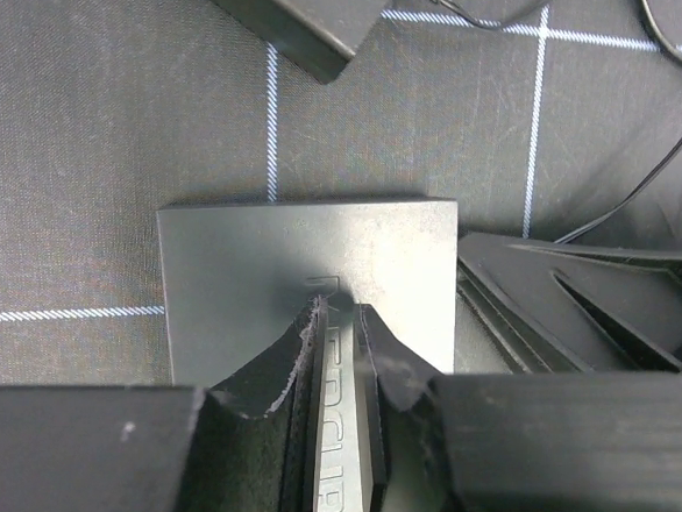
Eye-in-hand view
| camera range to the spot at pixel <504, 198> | 19cm |
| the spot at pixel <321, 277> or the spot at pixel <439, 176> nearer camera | the spot at pixel <321, 277> |
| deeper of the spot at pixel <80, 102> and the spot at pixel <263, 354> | the spot at pixel <80, 102> |
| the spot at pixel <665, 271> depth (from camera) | 16cm |
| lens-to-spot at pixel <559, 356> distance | 15cm |
